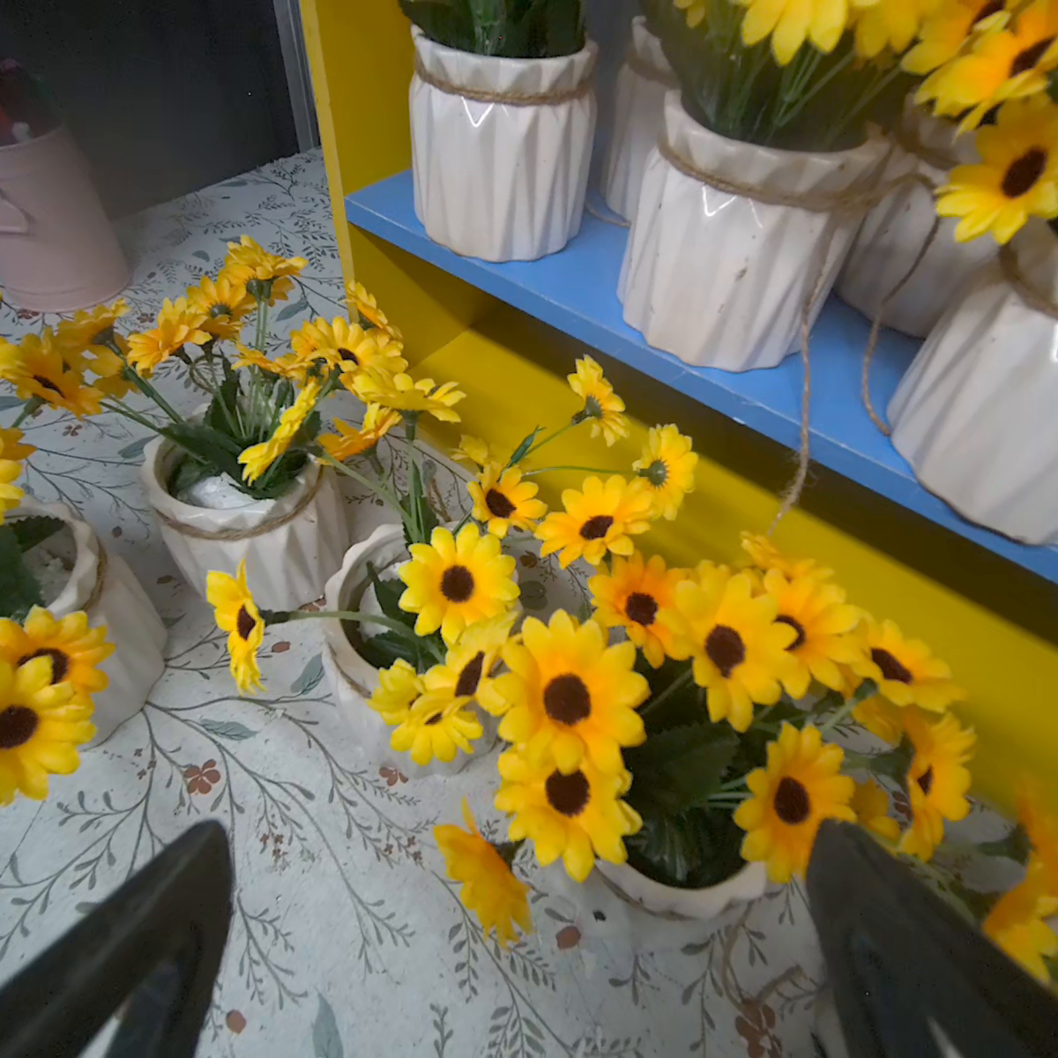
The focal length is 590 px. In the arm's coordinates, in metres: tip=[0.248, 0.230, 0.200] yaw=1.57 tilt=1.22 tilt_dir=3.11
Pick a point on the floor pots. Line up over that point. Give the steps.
Floor pots: at (249, 540)
Where the gripper would land: (490, 1012)
Error right in the picture ≈ -0.127 m
Error up in the picture ≈ 0.157 m
Picture right, in the arm's axes = (cos(yaw), sin(yaw)) = (cos(1.57), sin(1.57)) = (0.001, 1.000)
Picture up, in the arm's axes = (-sin(yaw), cos(yaw)) = (-1.000, 0.001)
Move = error right · picture right + error up · picture up = -0.127 · (0.001, 1.000) + 0.157 · (-1.000, 0.001) = (-0.157, -0.127) m
Goal = tip + move = (0.248, 0.230) + (-0.157, -0.127) = (0.091, 0.103) m
Length of the move = √((-0.157)² + (-0.127)²) = 0.202 m
Lined up before moving (within 0.02 m)? 0.202 ≥ 0.02, so no
